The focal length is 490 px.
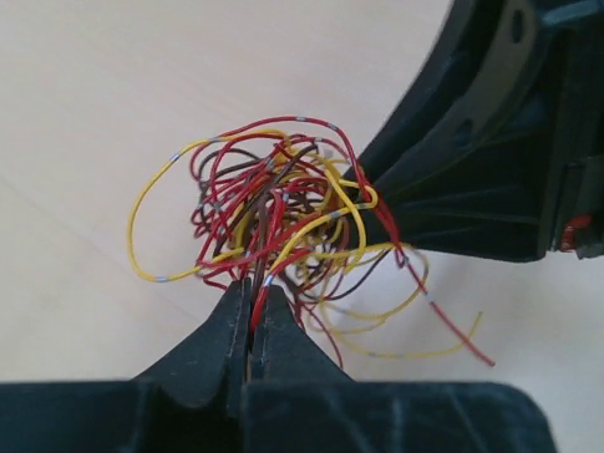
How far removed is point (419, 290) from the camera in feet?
1.06

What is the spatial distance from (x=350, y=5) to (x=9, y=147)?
309 mm

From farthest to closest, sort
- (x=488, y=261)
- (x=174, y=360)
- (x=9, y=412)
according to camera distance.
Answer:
1. (x=488, y=261)
2. (x=174, y=360)
3. (x=9, y=412)

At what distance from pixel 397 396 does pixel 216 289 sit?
0.31m

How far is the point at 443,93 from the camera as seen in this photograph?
6.41 inches

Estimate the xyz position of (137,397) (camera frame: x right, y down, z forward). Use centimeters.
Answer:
(-1.2, 1.3, 3.5)

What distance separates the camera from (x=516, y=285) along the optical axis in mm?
324

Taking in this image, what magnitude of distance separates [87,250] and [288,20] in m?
0.25

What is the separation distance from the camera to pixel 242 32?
41.8cm

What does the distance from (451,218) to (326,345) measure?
0.16m

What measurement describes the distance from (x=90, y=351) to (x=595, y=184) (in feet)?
0.99

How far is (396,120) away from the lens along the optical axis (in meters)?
0.18

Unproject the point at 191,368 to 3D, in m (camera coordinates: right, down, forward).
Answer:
(-0.019, 0.024, 0.081)

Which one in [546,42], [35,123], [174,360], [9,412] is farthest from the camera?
[35,123]

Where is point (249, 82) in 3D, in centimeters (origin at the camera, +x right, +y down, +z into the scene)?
(-4.3, -11.7, 39.8)

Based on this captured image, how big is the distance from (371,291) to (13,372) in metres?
0.25

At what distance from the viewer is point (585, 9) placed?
0.361ft

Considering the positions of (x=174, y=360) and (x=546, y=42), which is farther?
(x=546, y=42)

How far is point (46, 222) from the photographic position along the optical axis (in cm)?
35.7

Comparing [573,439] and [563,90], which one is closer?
[563,90]

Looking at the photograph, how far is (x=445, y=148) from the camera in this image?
15.5 cm

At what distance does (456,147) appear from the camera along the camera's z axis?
0.495 feet

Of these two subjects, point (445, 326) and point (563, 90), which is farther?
point (445, 326)
